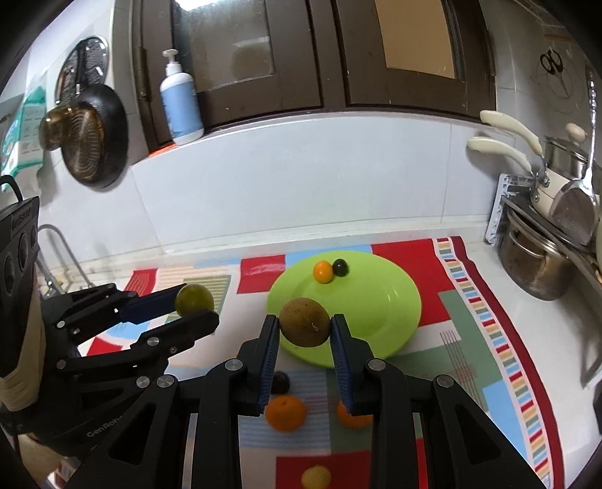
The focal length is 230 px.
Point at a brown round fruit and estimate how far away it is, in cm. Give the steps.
Position in the image: (304, 319)
Edges: (279, 322), (329, 322)
Size in the image = 329 − 279 = 50 px
Real size ≈ 2.6 cm
Depth = focal length × real size / size in the image = 230 × 2.6 / 50 = 12.0 cm
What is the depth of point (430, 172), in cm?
34.8
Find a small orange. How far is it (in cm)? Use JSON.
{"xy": [285, 413], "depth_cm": 18.6}
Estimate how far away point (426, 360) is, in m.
0.238
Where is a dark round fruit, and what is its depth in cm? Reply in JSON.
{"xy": [281, 384], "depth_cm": 22.3}
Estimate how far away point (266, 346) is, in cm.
9.2
